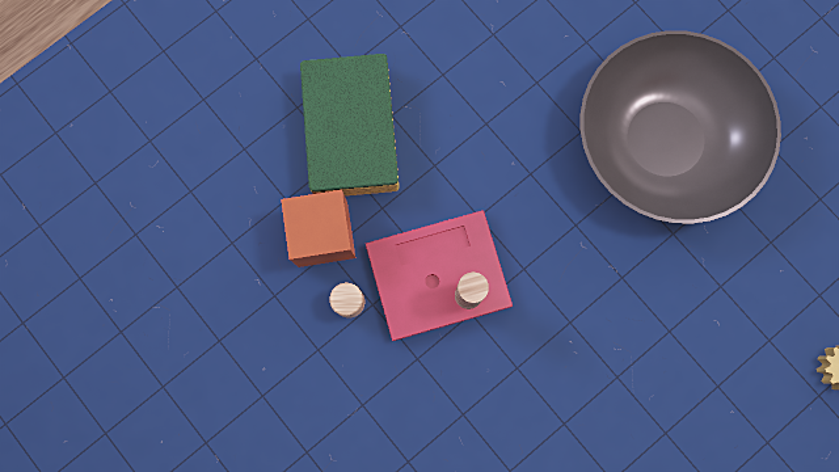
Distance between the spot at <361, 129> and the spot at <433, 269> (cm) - 13.0 centimetres
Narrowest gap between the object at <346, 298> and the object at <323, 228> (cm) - 2.3 centimetres
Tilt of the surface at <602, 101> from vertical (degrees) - 44 degrees
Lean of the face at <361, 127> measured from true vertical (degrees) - 90 degrees
